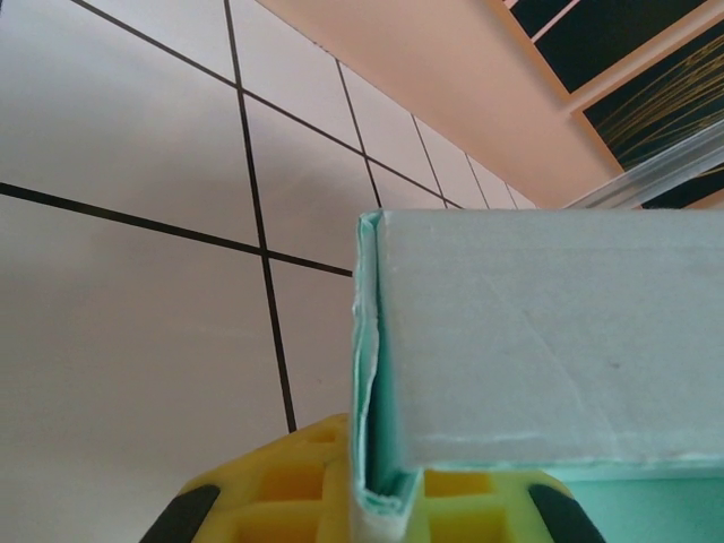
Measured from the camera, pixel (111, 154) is 6.2 in away.
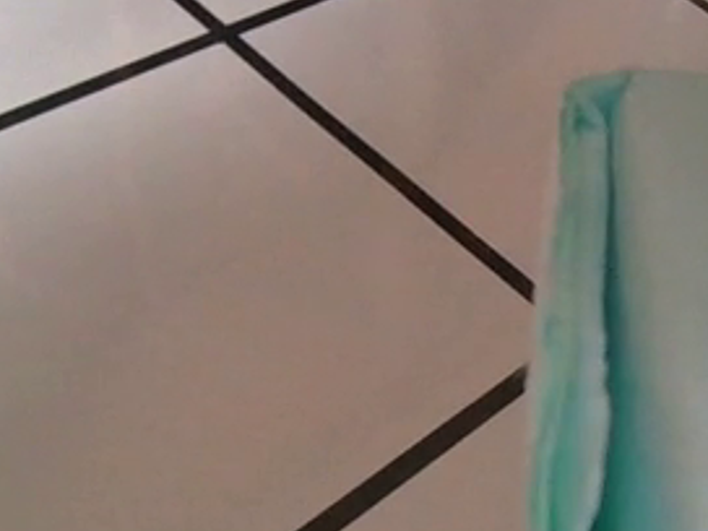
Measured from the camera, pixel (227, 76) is 8.4 in away.
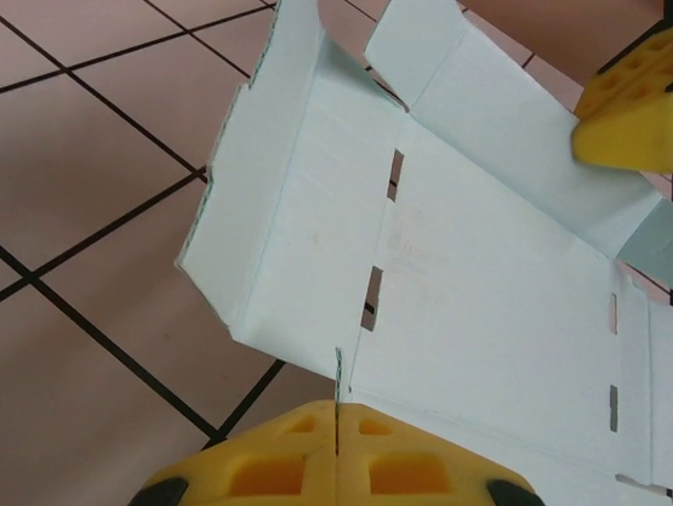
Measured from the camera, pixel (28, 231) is 8.0 in away.
